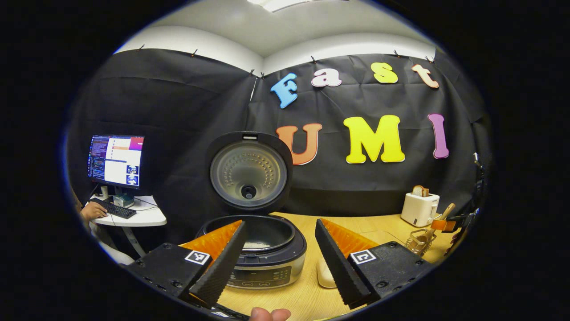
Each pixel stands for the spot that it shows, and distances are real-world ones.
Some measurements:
Please compute the straight-line distance between point (x=250, y=144) and point (x=181, y=98).
820 mm

Can you tell how far point (x=384, y=104) is from the camera?
572 mm

Report the depth value at point (x=254, y=132).
286 mm

which of point (x=250, y=144) and point (x=399, y=152) does the camera see from farther away
Point (x=399, y=152)

In this picture, how far from the camera is point (x=181, y=98)?
661 mm

